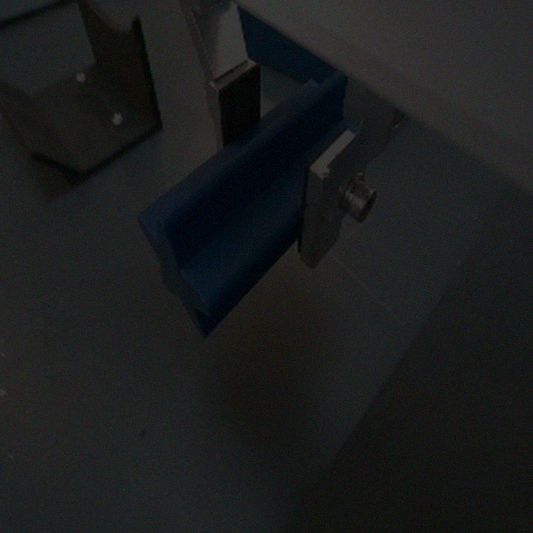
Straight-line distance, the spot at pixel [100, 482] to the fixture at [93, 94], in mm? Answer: Roughly 273 millimetres
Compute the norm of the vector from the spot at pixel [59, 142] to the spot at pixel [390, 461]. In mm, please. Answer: Roughly 304 millimetres
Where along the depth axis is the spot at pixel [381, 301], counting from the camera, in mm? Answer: Roughly 215 millimetres
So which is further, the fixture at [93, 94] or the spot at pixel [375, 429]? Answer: The fixture at [93, 94]
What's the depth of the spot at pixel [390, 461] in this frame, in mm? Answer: Roughly 143 millimetres
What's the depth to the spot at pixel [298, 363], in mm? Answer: Roughly 196 millimetres
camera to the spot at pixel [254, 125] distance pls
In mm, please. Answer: Roughly 128 millimetres
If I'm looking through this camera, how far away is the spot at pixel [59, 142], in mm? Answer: Roughly 277 millimetres
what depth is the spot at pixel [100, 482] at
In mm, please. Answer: Roughly 167 millimetres
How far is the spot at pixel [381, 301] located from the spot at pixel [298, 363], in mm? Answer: Roughly 67 millimetres
